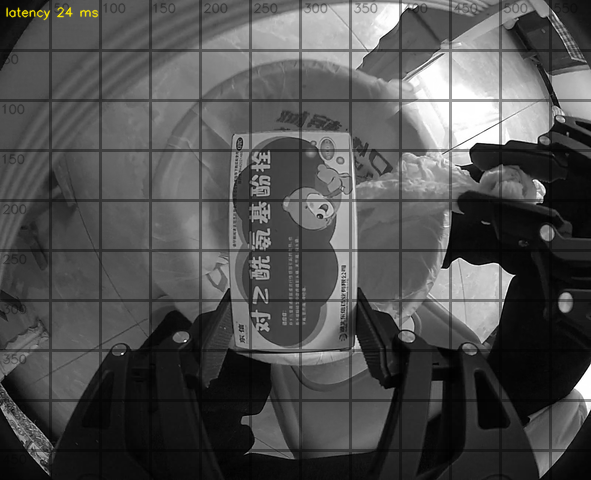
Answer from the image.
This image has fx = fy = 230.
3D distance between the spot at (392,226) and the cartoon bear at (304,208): 19.2 centimetres
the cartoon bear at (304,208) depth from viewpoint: 10.1 centimetres
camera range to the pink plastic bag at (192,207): 20.4 centimetres
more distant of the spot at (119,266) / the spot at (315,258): the spot at (119,266)
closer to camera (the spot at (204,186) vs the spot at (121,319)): the spot at (204,186)
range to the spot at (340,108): 20.9 centimetres
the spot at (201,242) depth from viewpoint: 21.1 centimetres
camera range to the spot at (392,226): 25.6 centimetres
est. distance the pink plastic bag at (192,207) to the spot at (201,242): 3.5 centimetres
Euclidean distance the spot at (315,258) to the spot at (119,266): 50.2 centimetres
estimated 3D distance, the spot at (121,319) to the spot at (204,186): 45.0 centimetres
